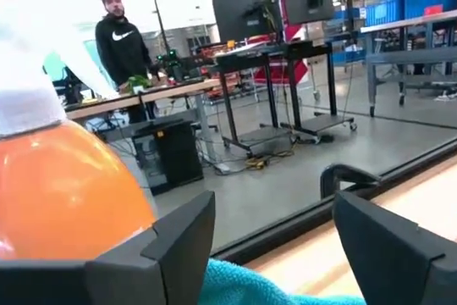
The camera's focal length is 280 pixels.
### Suppose a camera move to centre the bottle at [54, 195] is too small. Which side of centre will the bottle at [54, 195] still be on, left or right?
left

### If this photo were printed across a two-page spread, which page would the bottle at [54, 195] be on, left or right?
left

